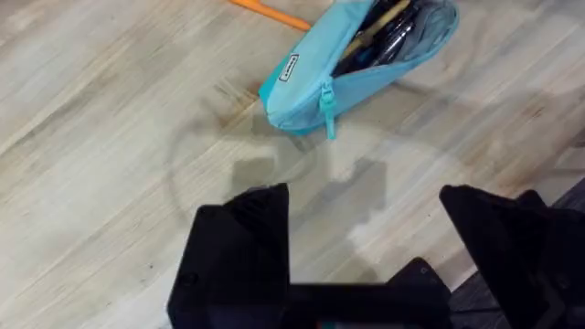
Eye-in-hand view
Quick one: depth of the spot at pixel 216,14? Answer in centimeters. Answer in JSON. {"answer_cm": 39.8}
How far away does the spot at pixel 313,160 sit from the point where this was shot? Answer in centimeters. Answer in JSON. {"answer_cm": 41.9}
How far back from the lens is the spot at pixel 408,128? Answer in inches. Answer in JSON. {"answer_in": 16.8}
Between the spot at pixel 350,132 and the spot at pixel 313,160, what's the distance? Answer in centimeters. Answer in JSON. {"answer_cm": 5.9}
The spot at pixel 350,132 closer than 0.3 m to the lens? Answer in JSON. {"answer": false}
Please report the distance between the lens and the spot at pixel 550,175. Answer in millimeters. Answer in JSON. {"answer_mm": 448}
